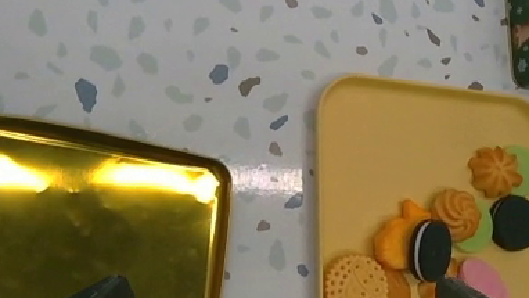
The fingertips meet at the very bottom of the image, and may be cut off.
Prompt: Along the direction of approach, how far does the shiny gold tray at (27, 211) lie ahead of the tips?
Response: 12.6 centimeters.

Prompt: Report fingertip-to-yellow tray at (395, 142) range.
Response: 29.2 centimeters.

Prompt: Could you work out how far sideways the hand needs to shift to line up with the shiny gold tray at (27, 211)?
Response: Left 16.0 centimeters.

